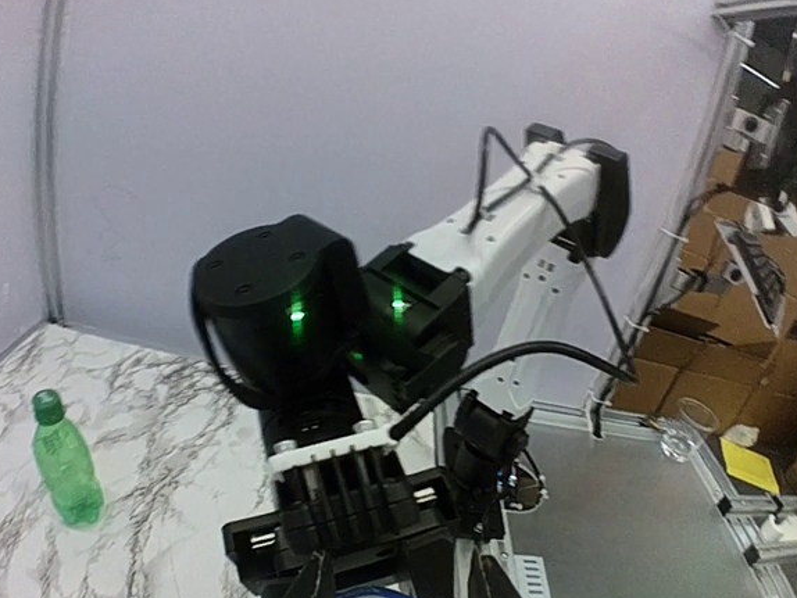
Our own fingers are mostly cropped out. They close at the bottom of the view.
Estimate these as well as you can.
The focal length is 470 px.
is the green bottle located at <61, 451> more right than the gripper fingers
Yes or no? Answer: No
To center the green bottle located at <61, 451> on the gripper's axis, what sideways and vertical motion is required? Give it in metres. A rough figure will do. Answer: Move the gripper 0.32 metres left and 0.16 metres down.
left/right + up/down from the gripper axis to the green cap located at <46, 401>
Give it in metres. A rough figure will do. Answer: In the tool frame, pointing the fingers straight at the green cap located at <46, 401> calls for a shift of 0.32 metres left and 0.11 metres down.
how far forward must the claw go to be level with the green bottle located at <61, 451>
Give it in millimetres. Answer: About 213 millimetres along the axis.
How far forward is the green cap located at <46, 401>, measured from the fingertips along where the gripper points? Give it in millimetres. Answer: Approximately 216 millimetres.
